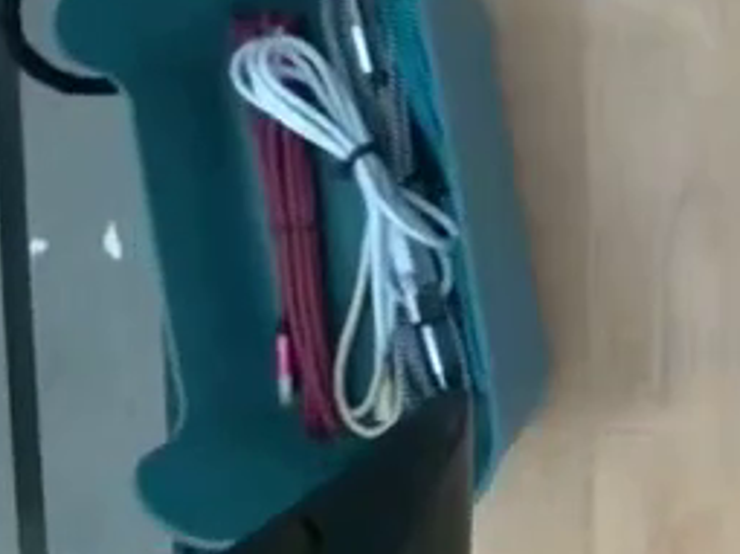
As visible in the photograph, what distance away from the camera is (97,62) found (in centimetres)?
34.9

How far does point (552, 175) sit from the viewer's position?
1.089 ft

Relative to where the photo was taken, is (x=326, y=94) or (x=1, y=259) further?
(x=1, y=259)

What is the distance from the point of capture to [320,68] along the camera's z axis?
0.34m

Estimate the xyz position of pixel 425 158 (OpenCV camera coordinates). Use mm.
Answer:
(21, -42, 334)

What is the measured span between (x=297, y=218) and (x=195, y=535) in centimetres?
12.1

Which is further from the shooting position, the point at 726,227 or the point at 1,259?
the point at 1,259

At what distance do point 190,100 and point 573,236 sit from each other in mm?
158

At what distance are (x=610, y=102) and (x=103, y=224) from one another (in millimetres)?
1395

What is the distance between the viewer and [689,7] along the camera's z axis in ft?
0.99

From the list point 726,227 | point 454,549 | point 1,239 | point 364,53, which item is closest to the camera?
point 454,549

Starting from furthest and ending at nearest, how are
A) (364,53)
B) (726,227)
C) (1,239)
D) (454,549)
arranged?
(1,239) > (364,53) > (726,227) > (454,549)

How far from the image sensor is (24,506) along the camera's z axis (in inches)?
70.07

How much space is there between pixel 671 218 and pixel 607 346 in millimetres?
51

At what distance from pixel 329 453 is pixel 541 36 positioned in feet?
0.57

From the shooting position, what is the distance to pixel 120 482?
165.0 cm

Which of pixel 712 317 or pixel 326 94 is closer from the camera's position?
pixel 712 317

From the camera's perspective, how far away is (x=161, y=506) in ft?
1.07

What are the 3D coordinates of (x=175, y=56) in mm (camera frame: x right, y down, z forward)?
(-72, -84, 371)

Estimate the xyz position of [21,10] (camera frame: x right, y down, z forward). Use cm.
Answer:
(-46.0, -36.0, 134.0)

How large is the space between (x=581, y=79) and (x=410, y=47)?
0.200 ft

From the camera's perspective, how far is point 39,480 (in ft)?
5.75

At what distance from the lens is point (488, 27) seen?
13.28 inches
